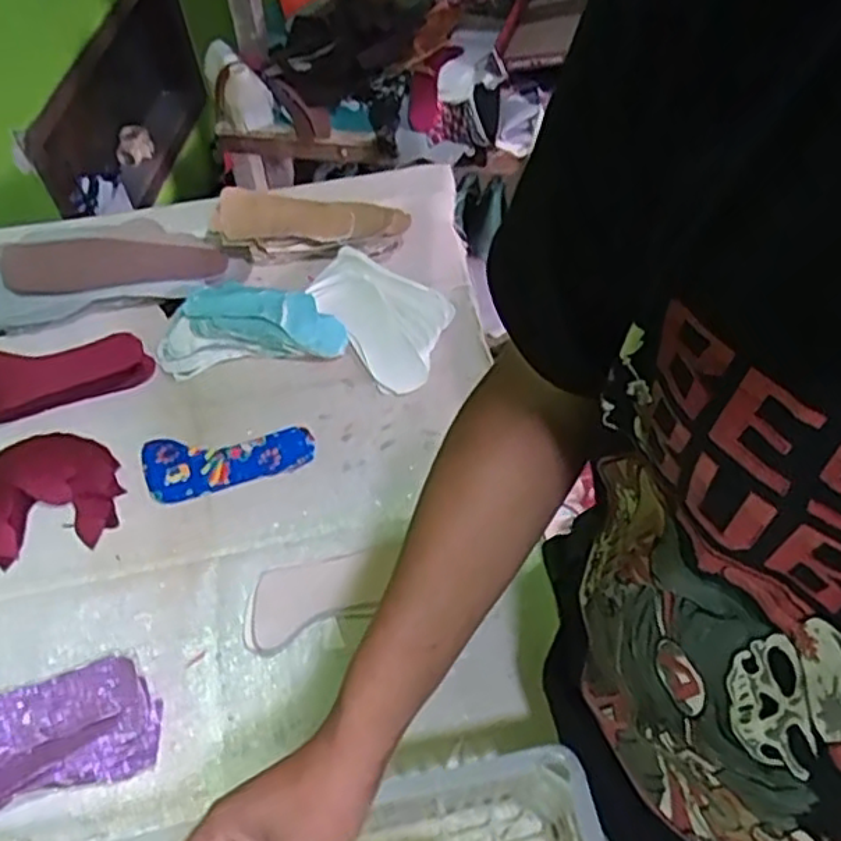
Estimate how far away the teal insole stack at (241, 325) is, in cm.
91.9
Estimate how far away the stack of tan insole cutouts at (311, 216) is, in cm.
97.1
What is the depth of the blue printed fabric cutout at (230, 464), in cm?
83.8
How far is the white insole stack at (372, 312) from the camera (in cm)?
93.4
